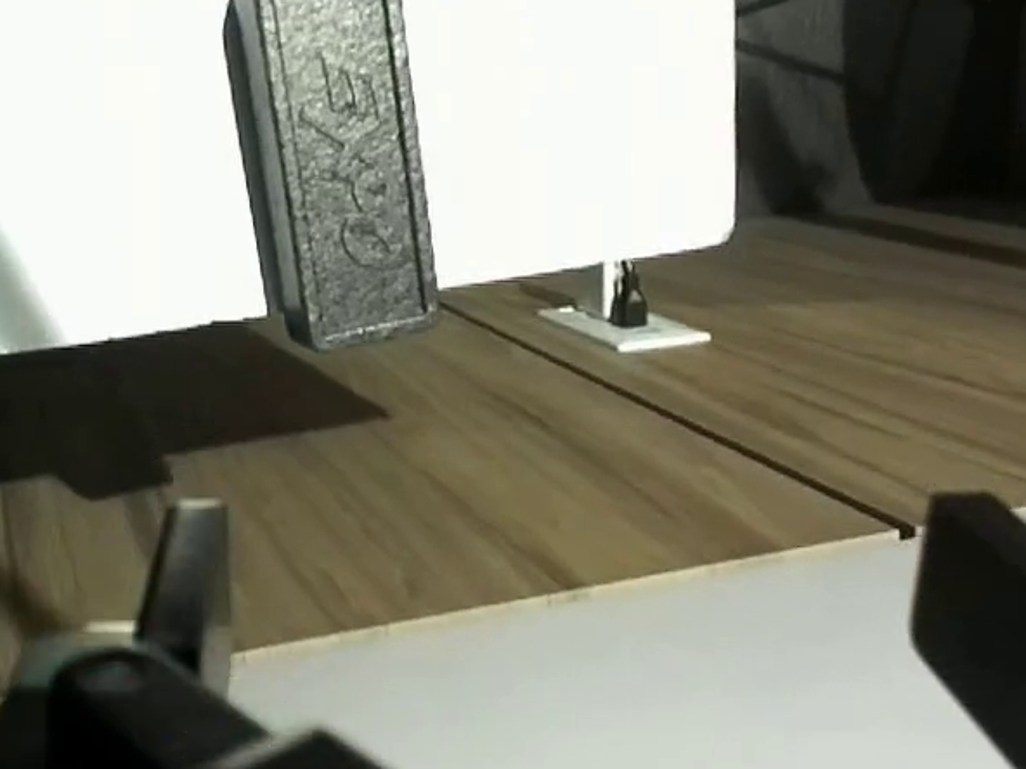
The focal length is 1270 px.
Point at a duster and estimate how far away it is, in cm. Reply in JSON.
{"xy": [344, 163], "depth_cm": 42.1}
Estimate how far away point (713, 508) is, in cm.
65.1
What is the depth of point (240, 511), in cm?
69.1
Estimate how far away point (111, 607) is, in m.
0.591
